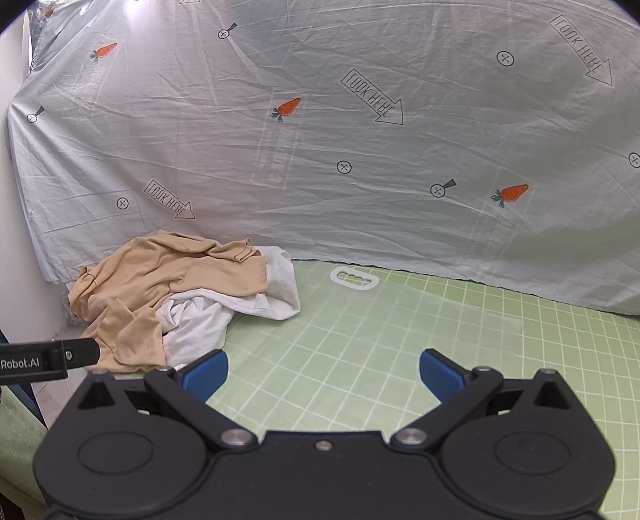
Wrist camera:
> What's the range from the camera to the spot at column 389, row 125? Tell me briefly.
It's roughly 49.6 cm from the lens.
> Estimate the true distance between the spot at column 101, row 317 and the spot at column 183, row 268. Tell me briefly.
approx 19.9 cm
> From where the camera stands, is the spot at column 397, row 388 or the spot at column 193, row 314 closer? Tell me briefly.
The spot at column 397, row 388 is the nearer one.
> Next, the distance between the spot at column 193, row 314 and the spot at column 397, row 388. Tell me briefly.
32.9 cm
> Distance, the spot at column 543, row 154 to the spot at column 383, row 402? Tell me briefly.
Looks like 47.8 cm.
